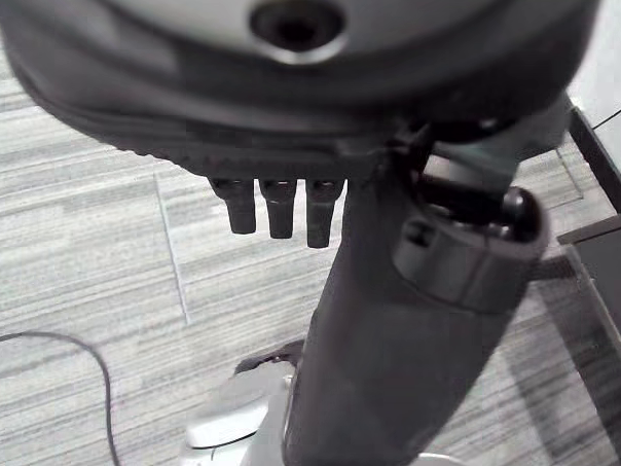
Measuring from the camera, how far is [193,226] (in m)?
0.654

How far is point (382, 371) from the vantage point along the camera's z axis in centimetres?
8.6

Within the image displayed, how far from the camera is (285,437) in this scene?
160 mm

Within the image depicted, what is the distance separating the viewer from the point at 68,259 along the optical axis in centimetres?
60.2

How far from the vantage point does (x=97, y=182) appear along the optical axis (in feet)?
2.169

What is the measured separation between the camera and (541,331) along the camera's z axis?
2.176 feet

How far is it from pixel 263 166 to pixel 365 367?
6.2 cm

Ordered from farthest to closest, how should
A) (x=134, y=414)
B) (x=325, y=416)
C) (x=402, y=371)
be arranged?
(x=134, y=414) → (x=325, y=416) → (x=402, y=371)

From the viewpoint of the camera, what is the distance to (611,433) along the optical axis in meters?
0.607

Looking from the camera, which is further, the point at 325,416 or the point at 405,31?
the point at 325,416

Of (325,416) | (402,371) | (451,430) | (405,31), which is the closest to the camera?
(405,31)

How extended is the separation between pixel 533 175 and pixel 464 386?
0.930 meters

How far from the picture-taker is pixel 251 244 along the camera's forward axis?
65.6cm

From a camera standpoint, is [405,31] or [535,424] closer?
[405,31]

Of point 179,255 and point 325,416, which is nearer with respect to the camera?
point 325,416

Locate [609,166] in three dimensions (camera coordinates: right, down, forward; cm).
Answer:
(78.4, -17.5, 79.1)

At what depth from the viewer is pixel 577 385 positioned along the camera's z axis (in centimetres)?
63.3

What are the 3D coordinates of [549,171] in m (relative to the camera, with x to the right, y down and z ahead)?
(0.645, -0.166, 0.823)

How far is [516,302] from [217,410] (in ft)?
1.012

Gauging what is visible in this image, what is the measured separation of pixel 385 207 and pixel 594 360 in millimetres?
892

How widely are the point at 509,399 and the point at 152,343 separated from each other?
70.7 centimetres

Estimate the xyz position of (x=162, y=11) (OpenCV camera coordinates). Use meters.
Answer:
(-0.019, -0.029, 0.041)

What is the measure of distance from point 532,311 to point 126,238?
880 mm
